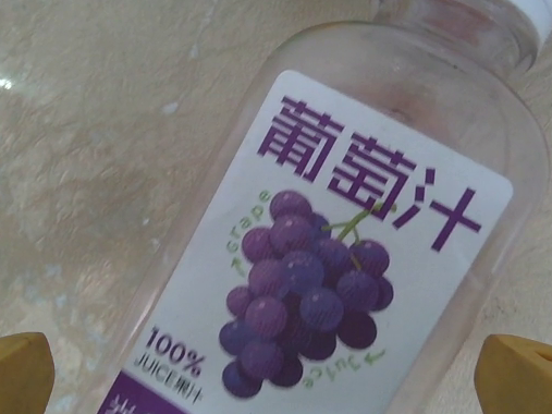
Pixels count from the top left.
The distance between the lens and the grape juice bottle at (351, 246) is 3.4 in.
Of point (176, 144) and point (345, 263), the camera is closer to point (345, 263).
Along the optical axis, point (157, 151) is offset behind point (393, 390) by 1.9 in.
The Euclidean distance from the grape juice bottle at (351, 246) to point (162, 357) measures 1.9 in.
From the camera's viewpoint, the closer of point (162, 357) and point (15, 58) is point (162, 357).
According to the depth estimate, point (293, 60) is 3.6 in from the camera.
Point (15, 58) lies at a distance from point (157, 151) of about 2.4 in.
